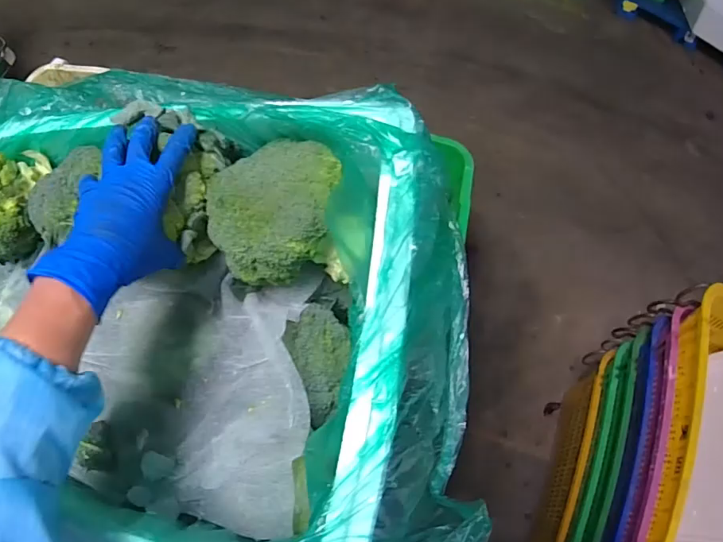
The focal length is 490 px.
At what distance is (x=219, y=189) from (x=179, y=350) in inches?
6.47

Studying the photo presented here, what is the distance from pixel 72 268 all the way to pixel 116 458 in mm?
210

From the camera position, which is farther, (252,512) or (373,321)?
(252,512)

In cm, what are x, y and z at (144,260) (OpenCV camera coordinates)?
(-16.3, -0.8, 34.3)

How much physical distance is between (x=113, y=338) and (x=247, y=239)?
7.81 inches

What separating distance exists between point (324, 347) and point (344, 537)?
0.637ft

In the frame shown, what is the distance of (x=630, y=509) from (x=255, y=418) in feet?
2.56

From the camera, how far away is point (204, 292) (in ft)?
1.56

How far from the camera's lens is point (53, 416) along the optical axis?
0.23m

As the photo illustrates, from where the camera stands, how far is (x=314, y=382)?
433mm

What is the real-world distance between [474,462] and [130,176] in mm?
1402

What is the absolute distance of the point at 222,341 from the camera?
46.3cm

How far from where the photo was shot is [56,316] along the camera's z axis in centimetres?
26.5

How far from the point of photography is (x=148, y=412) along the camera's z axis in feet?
1.37

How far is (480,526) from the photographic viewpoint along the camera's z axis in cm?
32.3

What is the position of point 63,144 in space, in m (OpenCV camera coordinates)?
(-0.336, -0.153, 0.475)

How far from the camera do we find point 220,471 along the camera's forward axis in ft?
1.25

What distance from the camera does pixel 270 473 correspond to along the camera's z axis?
0.37 m

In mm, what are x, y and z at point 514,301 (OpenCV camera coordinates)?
(497, 93, 1515)
